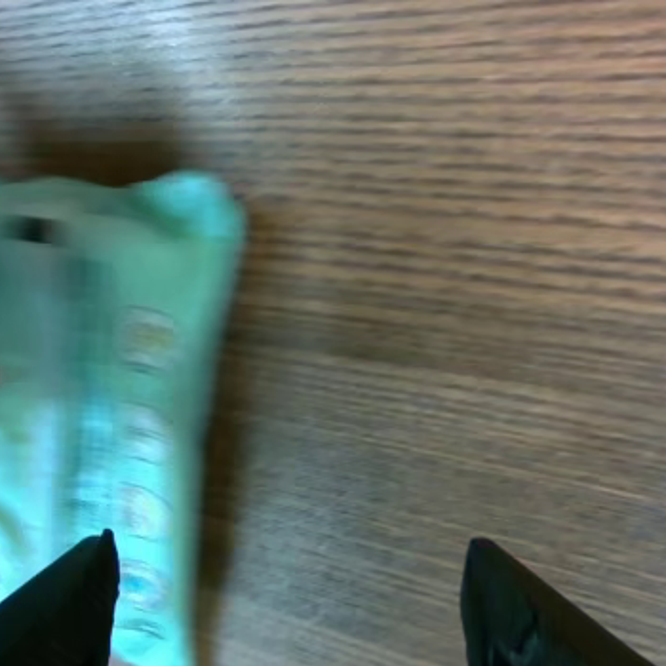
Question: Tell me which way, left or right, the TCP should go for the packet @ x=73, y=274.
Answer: Left.

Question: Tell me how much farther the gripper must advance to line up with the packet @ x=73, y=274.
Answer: 45 millimetres.

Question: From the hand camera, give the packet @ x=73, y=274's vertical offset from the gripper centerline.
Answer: 32 millimetres up.

